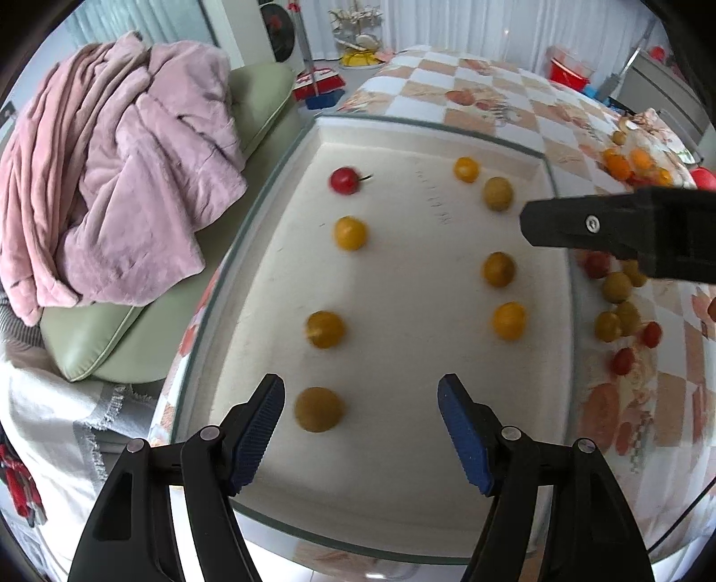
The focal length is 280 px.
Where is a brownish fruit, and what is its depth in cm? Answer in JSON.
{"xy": [319, 409], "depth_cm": 13.0}
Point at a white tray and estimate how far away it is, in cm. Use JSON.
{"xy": [381, 481], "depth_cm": 13.0}
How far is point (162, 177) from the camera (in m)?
0.319
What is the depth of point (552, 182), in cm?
16.5
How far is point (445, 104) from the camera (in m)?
0.268
